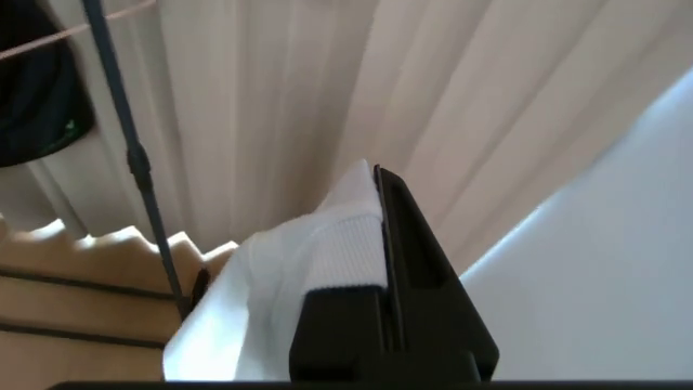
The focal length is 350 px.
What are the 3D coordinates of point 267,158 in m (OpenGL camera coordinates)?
(-0.204, 0.102, -0.951)

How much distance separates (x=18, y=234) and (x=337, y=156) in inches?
48.52

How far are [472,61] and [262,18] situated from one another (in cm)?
41.3

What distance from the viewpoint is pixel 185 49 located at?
2.396 feet

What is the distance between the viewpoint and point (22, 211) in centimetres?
120.0

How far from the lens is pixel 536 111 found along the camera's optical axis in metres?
0.754

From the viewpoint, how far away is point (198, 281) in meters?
1.302

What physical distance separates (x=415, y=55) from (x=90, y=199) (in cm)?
110.7

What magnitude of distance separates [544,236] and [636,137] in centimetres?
33.1

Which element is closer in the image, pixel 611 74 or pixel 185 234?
pixel 611 74

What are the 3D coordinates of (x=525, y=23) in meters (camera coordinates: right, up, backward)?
(0.319, 0.304, -0.615)

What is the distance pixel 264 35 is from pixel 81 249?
1.123 meters

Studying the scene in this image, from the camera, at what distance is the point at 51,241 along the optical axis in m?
1.283

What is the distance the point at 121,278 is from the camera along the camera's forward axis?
49.46 inches

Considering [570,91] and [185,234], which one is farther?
[185,234]

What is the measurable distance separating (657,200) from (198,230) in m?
1.275

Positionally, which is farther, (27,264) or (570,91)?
(27,264)

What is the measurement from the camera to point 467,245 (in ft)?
3.978

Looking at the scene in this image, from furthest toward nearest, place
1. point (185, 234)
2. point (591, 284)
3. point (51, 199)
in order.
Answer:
1. point (185, 234)
2. point (51, 199)
3. point (591, 284)

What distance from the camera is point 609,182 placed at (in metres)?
0.785

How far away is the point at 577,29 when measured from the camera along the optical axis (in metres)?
0.615

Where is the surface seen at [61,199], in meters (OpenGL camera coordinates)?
(-0.881, -0.010, -1.093)

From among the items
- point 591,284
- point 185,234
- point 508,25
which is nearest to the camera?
point 508,25
